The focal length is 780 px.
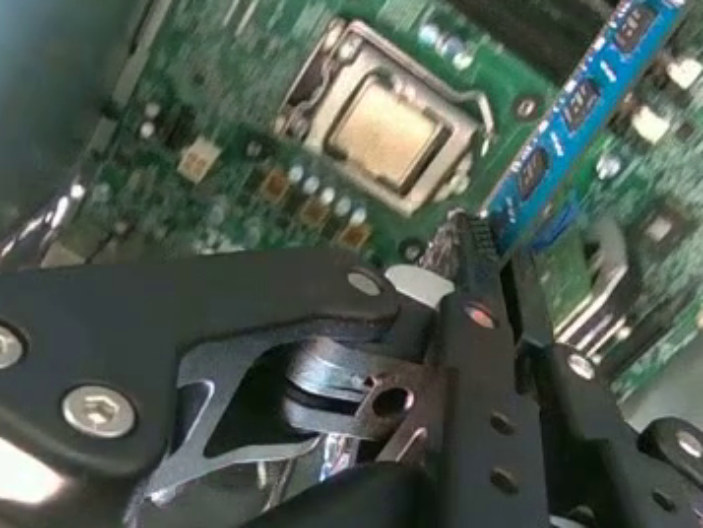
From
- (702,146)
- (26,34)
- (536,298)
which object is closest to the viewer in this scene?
(536,298)

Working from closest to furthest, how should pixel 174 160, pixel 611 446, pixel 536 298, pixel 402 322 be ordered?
pixel 611 446 < pixel 402 322 < pixel 536 298 < pixel 174 160

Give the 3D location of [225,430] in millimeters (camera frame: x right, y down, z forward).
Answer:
(-17, 23, 109)

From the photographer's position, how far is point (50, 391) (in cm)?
7.6

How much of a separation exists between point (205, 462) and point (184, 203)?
0.242 m

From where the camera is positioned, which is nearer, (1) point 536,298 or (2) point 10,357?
(2) point 10,357

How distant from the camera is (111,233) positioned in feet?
1.128

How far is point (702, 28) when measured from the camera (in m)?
0.263

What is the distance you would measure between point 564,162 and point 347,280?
6.5 centimetres

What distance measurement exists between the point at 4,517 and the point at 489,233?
0.384ft

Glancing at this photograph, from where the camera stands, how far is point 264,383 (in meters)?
0.114

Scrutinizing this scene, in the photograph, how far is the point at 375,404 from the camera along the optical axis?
115 millimetres

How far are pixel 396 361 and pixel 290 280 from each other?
0.066 ft

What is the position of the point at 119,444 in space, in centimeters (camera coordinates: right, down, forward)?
(-2.1, 1.7, 7.3)

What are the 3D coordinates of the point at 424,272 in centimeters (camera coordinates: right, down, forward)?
(1.3, 0.2, 14.3)

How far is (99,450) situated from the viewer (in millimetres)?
72

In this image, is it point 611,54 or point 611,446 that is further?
point 611,54

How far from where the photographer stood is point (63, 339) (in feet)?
0.270

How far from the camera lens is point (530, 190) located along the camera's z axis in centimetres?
16.3

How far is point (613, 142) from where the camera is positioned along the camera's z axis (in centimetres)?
28.8

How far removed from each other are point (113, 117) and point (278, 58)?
7.8cm

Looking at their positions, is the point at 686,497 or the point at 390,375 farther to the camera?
the point at 390,375

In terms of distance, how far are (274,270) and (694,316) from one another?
255 mm
